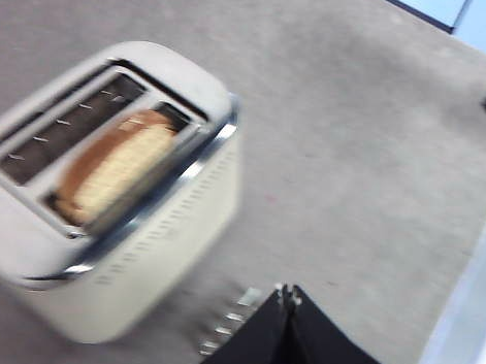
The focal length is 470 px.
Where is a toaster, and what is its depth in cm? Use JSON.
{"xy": [91, 277], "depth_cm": 36.2}
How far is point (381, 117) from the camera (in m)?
0.700
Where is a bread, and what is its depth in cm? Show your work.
Location: (123, 155)
Edge pixels: (59, 212), (166, 118)
Apparent size = √((166 - 59)² + (212 - 118)²) = 142 px
Physical size ≈ 11.0 cm
Depth = focal length × physical size / apparent size = 470 × 11.0 / 142 = 36.4 cm
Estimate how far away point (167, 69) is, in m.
0.454
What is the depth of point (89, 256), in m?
0.352
